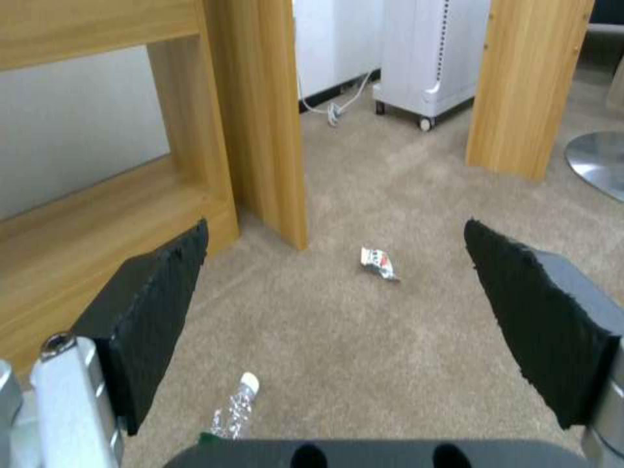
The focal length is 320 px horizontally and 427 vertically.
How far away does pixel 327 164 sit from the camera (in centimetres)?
119.3

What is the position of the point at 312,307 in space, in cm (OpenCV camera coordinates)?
(0.0, 12.1, 69.8)

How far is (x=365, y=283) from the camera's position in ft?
2.428

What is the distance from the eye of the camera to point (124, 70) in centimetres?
103.8

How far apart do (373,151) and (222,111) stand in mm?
600

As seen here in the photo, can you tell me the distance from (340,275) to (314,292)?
76 mm

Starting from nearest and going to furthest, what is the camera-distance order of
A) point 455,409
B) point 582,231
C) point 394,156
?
1. point 455,409
2. point 582,231
3. point 394,156

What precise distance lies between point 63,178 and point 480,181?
1347mm

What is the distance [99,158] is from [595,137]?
1.781 meters

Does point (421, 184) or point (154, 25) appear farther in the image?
point (421, 184)

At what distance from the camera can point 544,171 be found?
3.208ft

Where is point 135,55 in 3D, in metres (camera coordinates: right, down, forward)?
(-0.594, -0.448, 1.051)

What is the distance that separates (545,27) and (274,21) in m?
0.761

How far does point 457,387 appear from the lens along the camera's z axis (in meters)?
0.544

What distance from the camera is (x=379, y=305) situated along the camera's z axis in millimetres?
689

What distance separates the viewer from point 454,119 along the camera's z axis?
1.415 m

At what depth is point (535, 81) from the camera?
911 mm

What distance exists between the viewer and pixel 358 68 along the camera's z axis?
180.2 cm

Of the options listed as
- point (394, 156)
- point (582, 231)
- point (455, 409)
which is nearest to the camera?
point (455, 409)

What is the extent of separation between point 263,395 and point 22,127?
3.050 ft

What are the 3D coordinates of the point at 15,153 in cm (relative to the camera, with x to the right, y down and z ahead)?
(-85.6, -17.4, 90.4)

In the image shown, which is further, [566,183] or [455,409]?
[566,183]

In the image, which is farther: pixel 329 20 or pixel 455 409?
pixel 329 20
